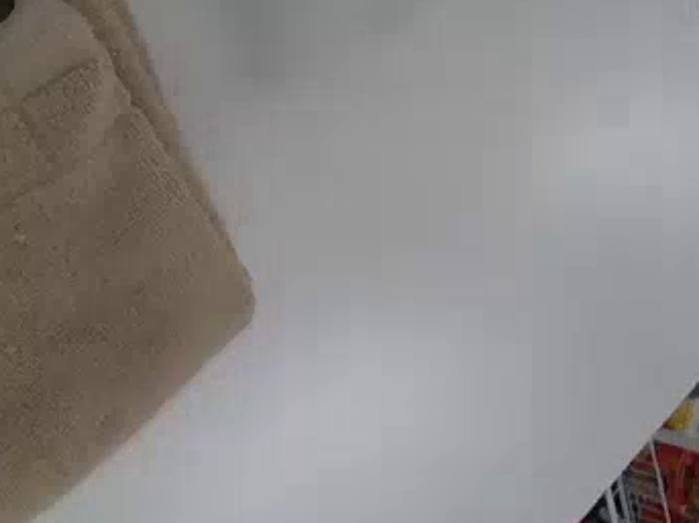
Question: Could you figure out which of pixel (367, 410) and pixel (610, 96) is farther away?
Answer: pixel (610, 96)

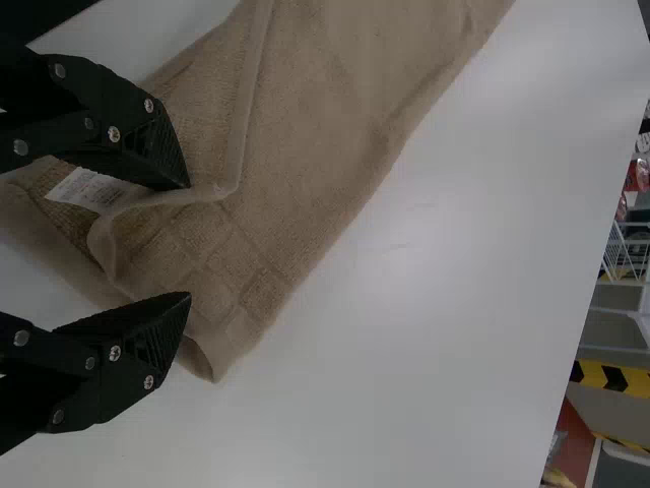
Question: Could you figure out which of pixel (351, 20) and pixel (551, 304) is farther away?
Answer: pixel (551, 304)

